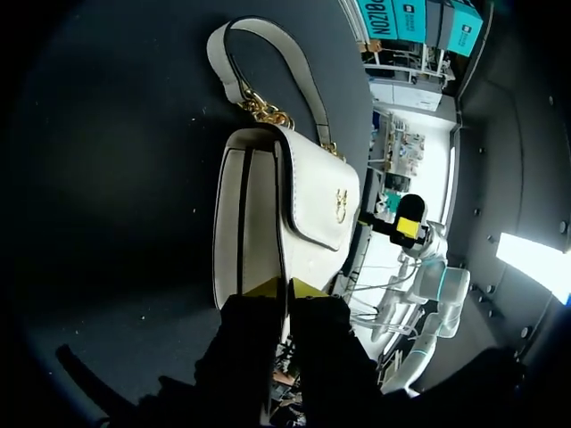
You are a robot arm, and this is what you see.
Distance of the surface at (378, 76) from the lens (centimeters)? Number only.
270.5
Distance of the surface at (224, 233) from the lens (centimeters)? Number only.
11.9
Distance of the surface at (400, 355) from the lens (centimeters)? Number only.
349.3
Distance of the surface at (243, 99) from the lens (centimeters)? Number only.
10.1
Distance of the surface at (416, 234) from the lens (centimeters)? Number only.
25.3
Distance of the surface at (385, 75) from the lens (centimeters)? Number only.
261.6
